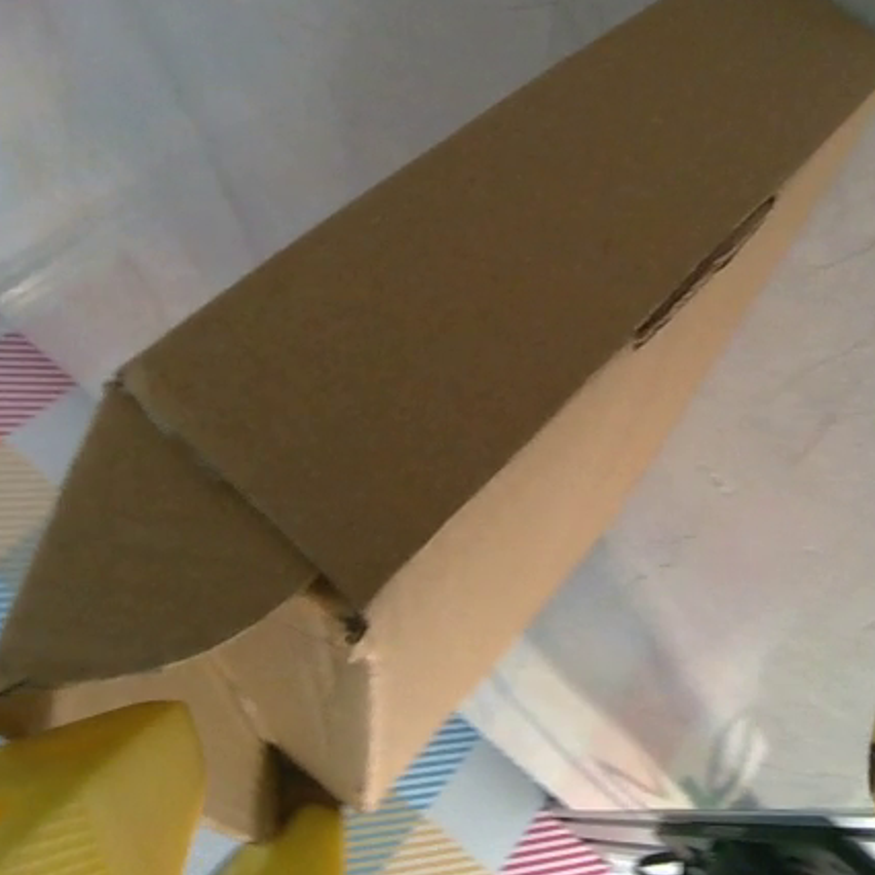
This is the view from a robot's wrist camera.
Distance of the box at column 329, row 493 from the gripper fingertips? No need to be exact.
4 centimetres
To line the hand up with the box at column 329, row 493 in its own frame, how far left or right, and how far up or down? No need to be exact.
2 centimetres left, then 3 centimetres up
